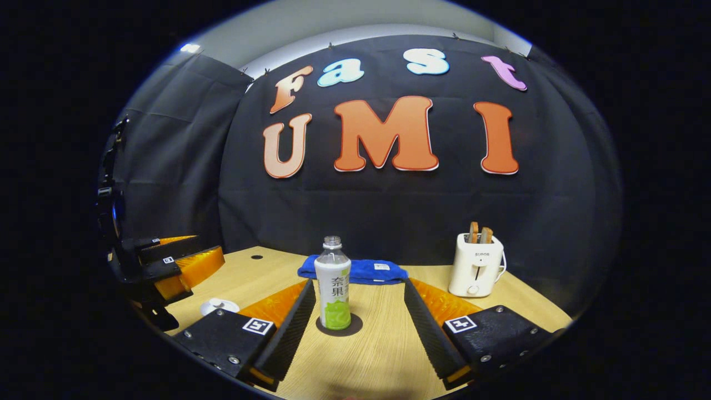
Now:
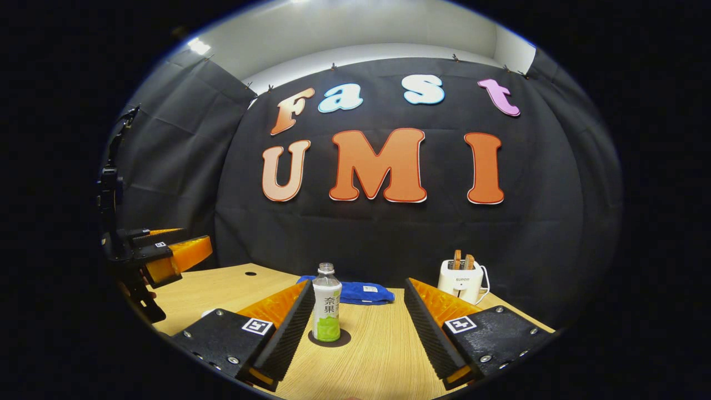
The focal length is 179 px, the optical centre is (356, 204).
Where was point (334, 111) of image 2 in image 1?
[334, 84]
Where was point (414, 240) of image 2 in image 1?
[427, 211]
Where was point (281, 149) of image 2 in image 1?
[281, 125]
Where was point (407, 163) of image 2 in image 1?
[416, 129]
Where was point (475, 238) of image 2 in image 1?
[491, 210]
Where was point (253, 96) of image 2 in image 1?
[250, 81]
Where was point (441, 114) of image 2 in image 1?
[448, 84]
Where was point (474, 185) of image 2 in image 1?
[487, 154]
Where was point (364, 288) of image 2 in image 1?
[375, 265]
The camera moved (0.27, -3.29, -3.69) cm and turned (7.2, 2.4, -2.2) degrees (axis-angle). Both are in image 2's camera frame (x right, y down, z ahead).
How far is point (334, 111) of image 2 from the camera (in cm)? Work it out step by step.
Same point in image 1: (334, 84)
Lens distortion: too large to triangulate
Estimated depth ≈ 69.3 cm
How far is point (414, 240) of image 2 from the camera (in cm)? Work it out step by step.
Same point in image 1: (427, 211)
Lens distortion: small
Without the rotation = (427, 211) rotated by (-7.2, -2.4, 2.2) degrees = (419, 236)
Parallax in x = 419 − 414 = 5 px, too small to triangulate
Estimated depth ≈ 53.7 cm
